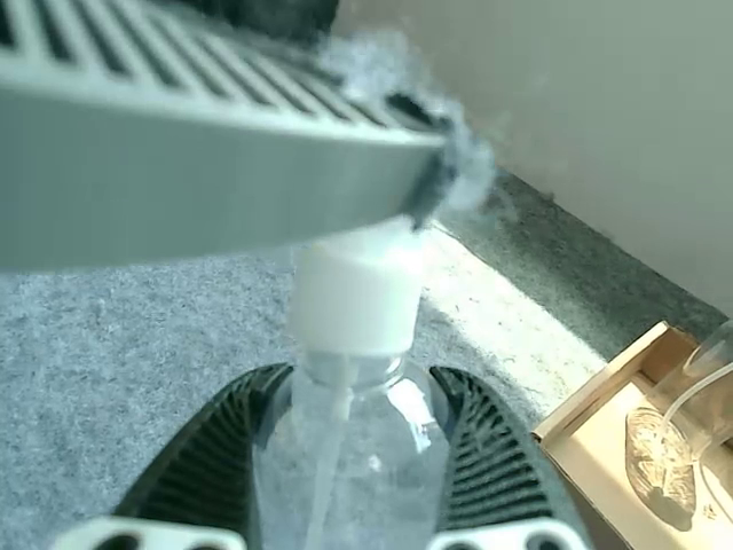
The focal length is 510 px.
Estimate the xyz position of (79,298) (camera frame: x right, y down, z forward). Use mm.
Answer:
(-159, 12, 276)

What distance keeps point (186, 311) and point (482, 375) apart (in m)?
0.17

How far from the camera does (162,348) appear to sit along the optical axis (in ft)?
0.87

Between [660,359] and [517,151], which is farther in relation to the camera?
[517,151]

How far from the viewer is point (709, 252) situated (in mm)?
408

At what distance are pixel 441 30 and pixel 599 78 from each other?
0.567ft

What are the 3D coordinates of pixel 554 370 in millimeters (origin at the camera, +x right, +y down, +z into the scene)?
(110, 60, 326)

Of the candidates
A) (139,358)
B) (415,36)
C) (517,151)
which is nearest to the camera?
(139,358)

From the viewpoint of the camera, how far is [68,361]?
24.7 cm

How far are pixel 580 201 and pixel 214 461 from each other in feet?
1.48

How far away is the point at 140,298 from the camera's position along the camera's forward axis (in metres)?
0.28

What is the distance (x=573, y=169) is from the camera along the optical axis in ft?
1.53

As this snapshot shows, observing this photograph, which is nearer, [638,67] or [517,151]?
[638,67]

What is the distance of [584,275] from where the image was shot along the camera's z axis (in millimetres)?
412

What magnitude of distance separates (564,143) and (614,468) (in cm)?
29.1

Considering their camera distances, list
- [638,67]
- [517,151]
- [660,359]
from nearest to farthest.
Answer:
[660,359], [638,67], [517,151]

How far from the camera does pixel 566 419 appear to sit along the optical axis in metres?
0.26

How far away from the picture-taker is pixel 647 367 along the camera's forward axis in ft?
1.10

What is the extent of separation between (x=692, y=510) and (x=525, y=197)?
286mm

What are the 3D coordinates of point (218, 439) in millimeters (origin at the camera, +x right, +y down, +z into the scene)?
(-28, 29, 90)

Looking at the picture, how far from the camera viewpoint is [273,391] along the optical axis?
108mm

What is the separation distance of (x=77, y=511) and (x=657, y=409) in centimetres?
31.3

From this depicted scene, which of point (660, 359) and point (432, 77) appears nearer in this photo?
point (660, 359)
